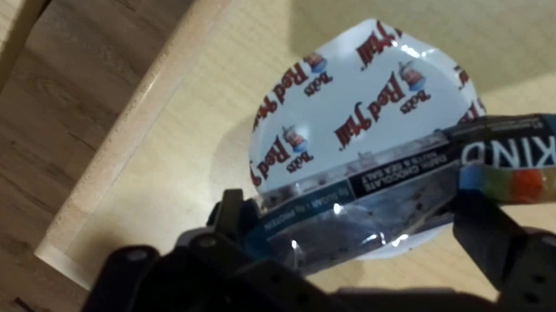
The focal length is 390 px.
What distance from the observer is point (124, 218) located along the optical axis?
0.898 feet

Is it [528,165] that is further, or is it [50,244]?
[50,244]

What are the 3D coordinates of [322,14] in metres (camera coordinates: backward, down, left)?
(-0.227, -0.081, -0.025)

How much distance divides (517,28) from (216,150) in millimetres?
188

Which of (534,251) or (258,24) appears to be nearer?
(534,251)

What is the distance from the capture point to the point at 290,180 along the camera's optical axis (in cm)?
16.7

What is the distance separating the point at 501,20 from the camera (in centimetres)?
21.9

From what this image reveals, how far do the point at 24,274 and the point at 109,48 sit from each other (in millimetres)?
776

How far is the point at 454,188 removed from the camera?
145 mm

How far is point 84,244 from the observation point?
0.283m

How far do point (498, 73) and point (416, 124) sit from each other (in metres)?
0.107

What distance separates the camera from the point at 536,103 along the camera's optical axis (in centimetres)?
22.9

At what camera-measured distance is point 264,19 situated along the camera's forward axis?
0.230 m

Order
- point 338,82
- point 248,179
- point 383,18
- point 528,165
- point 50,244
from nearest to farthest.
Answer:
point 528,165, point 338,82, point 383,18, point 248,179, point 50,244

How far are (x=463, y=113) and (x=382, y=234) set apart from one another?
0.188 ft

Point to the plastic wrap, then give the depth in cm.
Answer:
(389, 199), 14.2 cm

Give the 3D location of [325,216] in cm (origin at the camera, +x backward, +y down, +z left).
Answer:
(-14.1, 2.2, -1.7)

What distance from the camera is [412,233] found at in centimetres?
15.6
